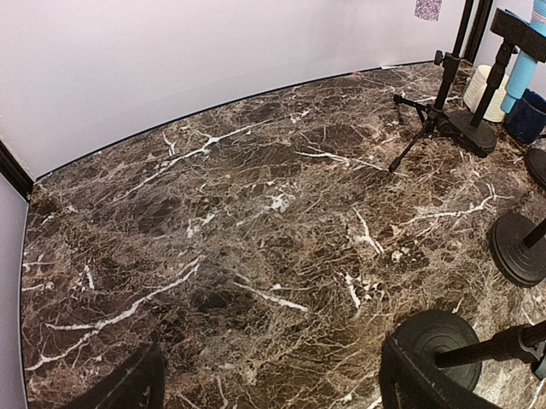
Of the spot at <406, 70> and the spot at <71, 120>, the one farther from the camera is the spot at <406, 70>.
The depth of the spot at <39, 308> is 0.296 m.
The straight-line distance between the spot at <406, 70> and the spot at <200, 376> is 0.700 m.
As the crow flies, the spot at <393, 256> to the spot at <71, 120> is 0.551 m.
